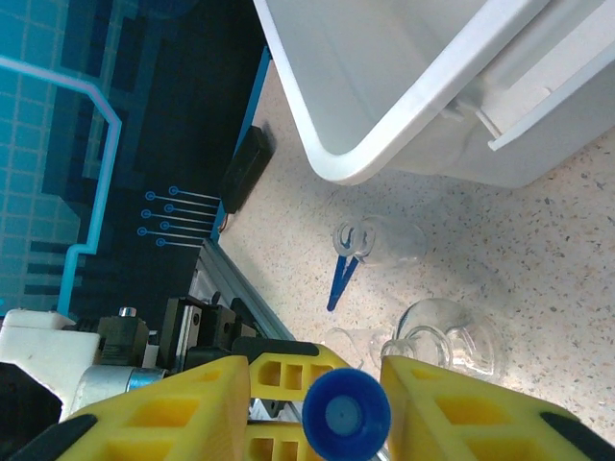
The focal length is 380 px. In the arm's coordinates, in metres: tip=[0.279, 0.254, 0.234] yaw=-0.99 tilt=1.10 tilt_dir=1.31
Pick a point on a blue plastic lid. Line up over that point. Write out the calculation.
Blue plastic lid: pixel (347, 410)
Going straight down, the gripper lands at: (611, 351)
Error right in the image ≈ 0.023 m, ignoring height (the point only appears left of the landing spot because of the viewpoint)
Error up in the image ≈ -0.005 m
Image right, in the arm's axes = (cos(yaw), sin(yaw)) = (cos(-0.99), sin(-0.99)) = (0.549, -0.836)
Image up, in the arm's axes = (-sin(yaw), cos(yaw)) = (0.836, 0.549)
Move = error right * image right + error up * image up = 0.023 * (0.549, -0.836) + (-0.005) * (0.836, 0.549) = (0.008, -0.022) m
Goal = tip + move = (0.279, 0.254) + (0.008, -0.022) = (0.287, 0.232) m
Length of the move = sqrt(0.008^2 + (-0.022)^2) = 0.023 m
Lined up to begin with (within 0.02 m)? 0.023 >= 0.02, so no
